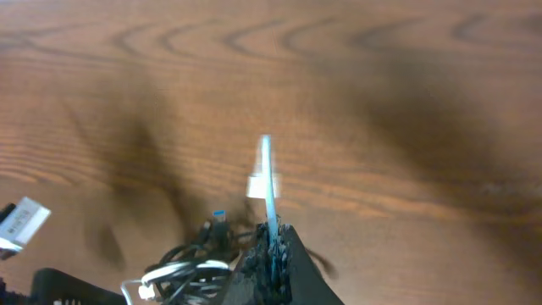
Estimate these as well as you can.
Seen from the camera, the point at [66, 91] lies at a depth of 17.9 inches.
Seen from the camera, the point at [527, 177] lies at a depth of 12.5 inches.
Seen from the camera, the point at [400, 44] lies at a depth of 15.3 inches.
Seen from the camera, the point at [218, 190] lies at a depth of 14.5 inches.
